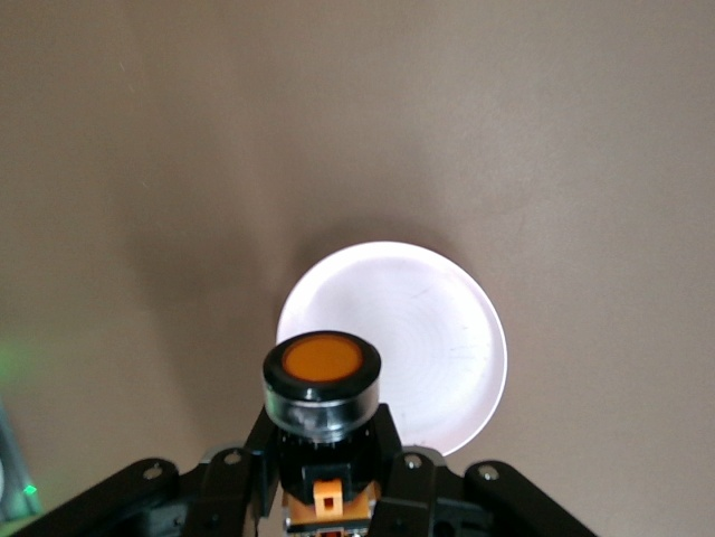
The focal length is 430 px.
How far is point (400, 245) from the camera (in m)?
0.33
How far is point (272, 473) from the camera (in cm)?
13.3
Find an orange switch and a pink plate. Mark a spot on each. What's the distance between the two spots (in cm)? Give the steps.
Orange switch: pixel (322, 386), depth ~ 11.8 cm
Pink plate: pixel (430, 336), depth ~ 35.5 cm
Offset across the image ~ 7.2 cm
Depth offset = 35.5 - 11.8 = 23.7 cm
Distance = sqrt(offset across the image**2 + depth offset**2) = sqrt(7.2**2 + 23.7**2) = 24.8 cm
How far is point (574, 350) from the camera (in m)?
0.33
